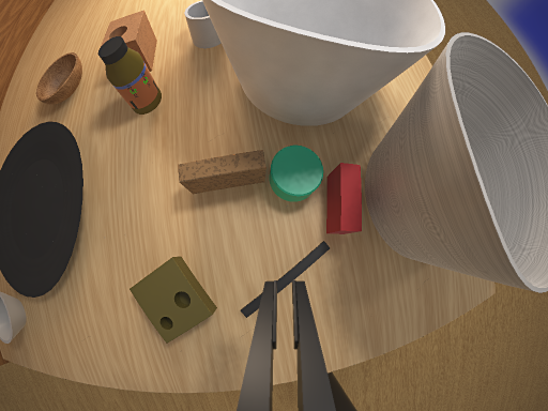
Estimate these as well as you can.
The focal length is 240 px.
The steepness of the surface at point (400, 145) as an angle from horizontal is 83 deg.
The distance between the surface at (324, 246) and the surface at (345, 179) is 77 millimeters.
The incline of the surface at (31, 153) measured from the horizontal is 18 deg.
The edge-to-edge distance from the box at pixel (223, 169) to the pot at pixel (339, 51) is 52 millimeters.
